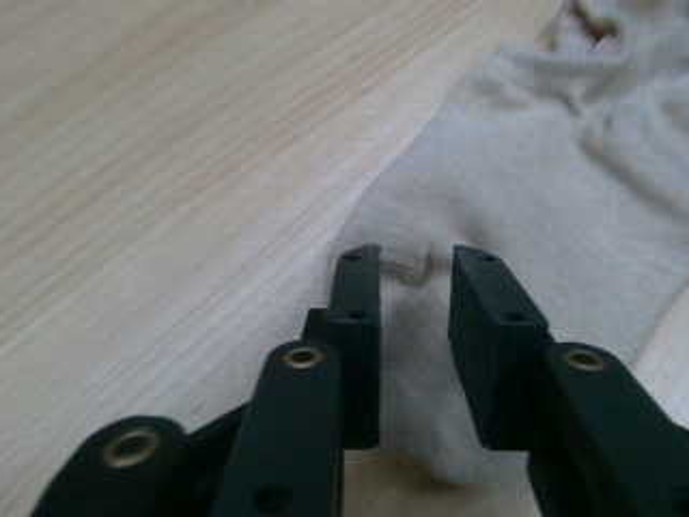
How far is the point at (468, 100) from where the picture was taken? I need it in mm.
Around 146 mm

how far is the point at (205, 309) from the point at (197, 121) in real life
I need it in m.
Around 0.064 m

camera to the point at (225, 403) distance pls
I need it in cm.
Around 11.5 cm

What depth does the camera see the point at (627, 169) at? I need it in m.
Around 0.126 m

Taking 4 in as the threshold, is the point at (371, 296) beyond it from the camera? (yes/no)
No

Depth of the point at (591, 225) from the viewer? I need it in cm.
Around 12.4 cm

